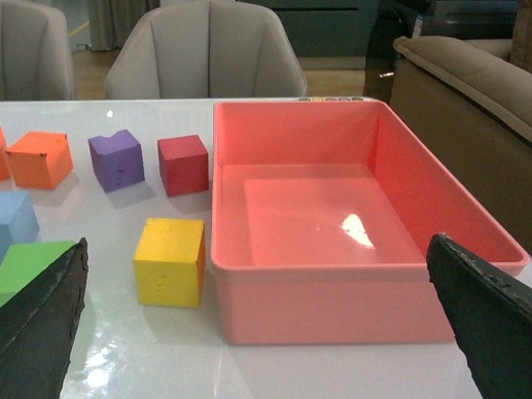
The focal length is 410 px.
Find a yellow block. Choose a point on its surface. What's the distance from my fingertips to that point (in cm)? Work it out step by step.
Where the fingertips would meet: at (239, 249), depth ≈ 10.0 cm
Yellow block: at (169, 259), depth ≈ 37.3 cm
Forward = object depth − fingertip depth = 37.3 − 10.0 = 27.3 cm
Right of the fingertips ≈ -4.3 cm
Down from the fingertips ≈ 7.1 cm
Distance = √(forward² + right² + down²) = √(27.3² + (-4.3)² + 7.1²) = 28.5 cm
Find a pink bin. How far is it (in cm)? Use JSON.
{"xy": [333, 198], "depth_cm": 55.3}
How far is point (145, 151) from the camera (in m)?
0.68
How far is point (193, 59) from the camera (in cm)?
106.1
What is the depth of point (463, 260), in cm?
8.6
